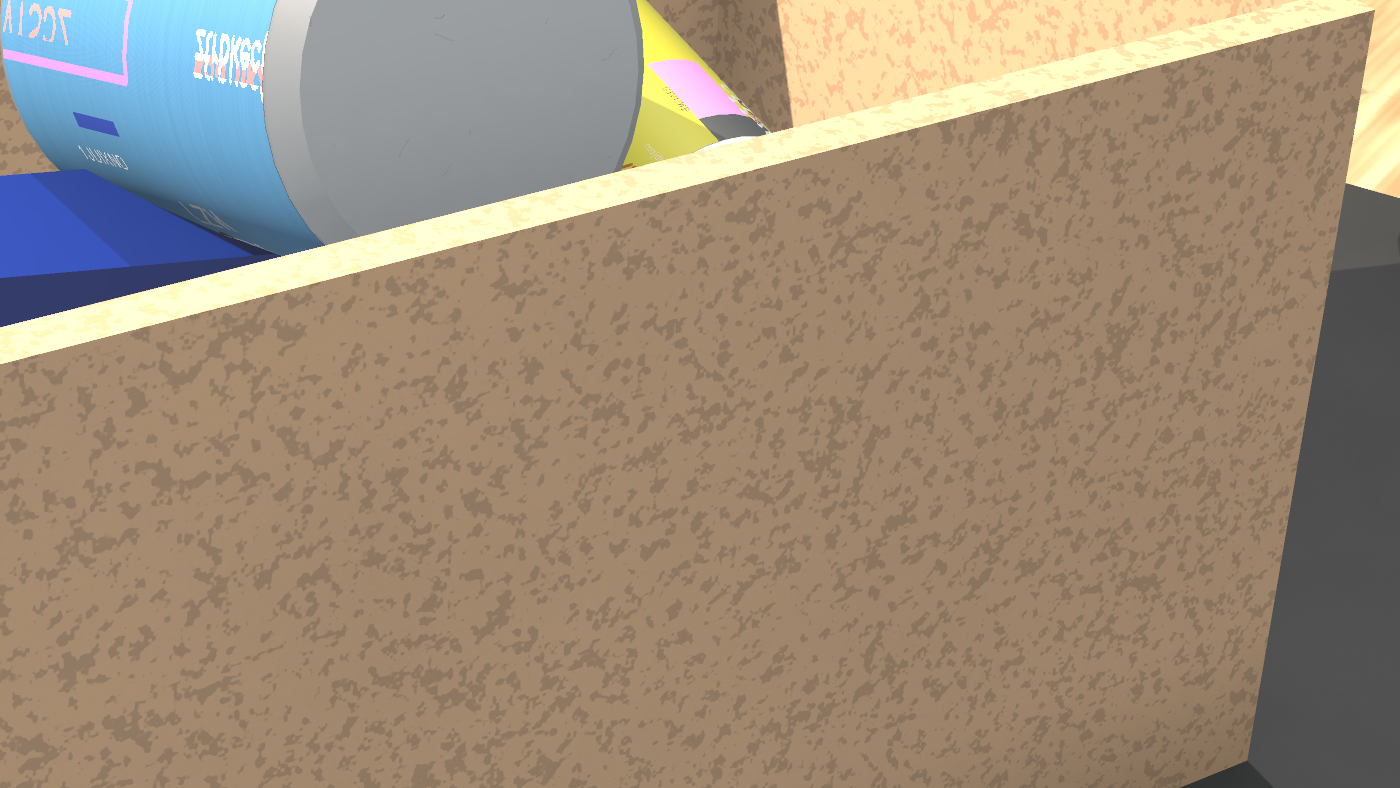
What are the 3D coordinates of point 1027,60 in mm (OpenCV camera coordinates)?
(67, -68, 690)

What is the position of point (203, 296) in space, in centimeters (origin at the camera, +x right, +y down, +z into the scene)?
(-7.3, -1.4, 50.0)

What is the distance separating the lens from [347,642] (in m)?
0.542

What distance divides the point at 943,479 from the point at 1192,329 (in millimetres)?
59

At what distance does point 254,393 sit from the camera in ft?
1.667

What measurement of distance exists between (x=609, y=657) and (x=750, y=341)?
2.40 inches

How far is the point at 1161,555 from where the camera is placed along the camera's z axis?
65.4 cm

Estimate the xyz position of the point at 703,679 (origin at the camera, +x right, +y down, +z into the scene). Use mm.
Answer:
(1, 50, 595)

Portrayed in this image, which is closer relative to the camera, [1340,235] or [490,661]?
[490,661]

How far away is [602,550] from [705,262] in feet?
0.175

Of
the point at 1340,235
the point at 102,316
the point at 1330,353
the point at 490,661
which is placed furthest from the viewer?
the point at 1340,235

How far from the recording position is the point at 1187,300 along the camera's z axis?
624 mm

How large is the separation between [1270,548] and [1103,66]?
13.0 cm

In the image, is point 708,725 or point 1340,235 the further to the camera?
point 1340,235

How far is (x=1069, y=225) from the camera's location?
596 millimetres

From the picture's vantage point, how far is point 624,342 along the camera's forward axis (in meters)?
0.547

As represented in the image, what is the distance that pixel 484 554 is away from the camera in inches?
21.68

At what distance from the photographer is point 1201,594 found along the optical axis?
66.7cm

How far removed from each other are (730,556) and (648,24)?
0.132 m

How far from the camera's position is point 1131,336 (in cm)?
61.9

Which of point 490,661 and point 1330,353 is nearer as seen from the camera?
point 490,661

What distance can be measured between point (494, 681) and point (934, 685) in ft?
0.339

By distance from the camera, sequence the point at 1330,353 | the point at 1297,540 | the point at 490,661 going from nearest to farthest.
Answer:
the point at 490,661 < the point at 1297,540 < the point at 1330,353
